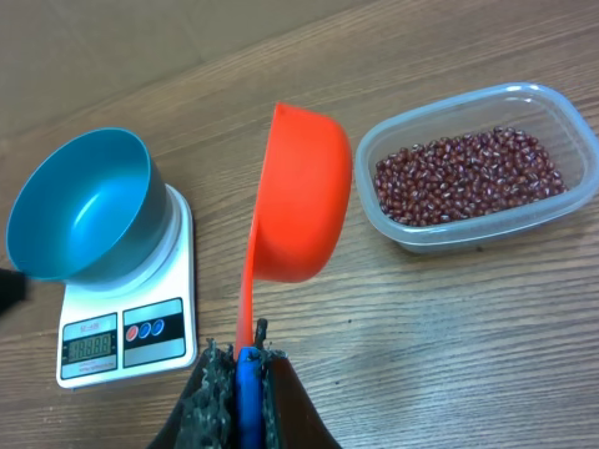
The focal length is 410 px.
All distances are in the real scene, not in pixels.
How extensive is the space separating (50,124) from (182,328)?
0.474m

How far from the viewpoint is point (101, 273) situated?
13.63 inches

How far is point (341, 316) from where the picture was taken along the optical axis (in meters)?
0.357

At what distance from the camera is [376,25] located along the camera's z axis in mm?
524

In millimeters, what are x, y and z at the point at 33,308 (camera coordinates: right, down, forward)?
(-317, 101, 450)

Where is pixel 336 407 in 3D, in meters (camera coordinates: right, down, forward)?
(0.028, 0.144, 0.324)

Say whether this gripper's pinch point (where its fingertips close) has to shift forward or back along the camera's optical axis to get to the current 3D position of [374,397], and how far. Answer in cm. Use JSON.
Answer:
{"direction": "forward", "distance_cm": 22.7}

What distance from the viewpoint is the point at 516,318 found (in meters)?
0.324

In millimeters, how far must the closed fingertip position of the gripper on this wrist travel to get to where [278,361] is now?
13

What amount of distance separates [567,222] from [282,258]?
0.318 meters

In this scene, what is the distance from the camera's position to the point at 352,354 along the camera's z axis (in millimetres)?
340

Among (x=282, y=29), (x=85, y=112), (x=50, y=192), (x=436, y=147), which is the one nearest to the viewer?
(x=436, y=147)

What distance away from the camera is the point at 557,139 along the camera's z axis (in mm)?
326

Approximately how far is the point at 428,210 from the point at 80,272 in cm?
29.1

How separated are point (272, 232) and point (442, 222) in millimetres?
236

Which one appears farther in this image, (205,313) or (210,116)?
(210,116)

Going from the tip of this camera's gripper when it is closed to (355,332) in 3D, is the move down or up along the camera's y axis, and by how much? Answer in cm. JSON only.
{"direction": "down", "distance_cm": 5.6}

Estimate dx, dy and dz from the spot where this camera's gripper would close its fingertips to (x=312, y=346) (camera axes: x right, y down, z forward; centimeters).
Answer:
(2.1, 7.0, 25.7)

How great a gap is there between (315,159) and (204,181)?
1.233 feet

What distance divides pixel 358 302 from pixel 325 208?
25.6cm

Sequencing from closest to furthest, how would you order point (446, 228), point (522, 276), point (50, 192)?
point (446, 228) < point (522, 276) < point (50, 192)

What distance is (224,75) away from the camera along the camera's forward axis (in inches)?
22.02

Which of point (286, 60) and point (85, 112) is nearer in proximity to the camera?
point (286, 60)

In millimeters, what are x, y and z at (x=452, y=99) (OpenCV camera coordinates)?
(124, -103, 345)

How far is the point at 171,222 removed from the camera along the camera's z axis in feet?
1.329

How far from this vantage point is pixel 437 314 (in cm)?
33.9

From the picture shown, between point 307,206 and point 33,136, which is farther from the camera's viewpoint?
point 33,136
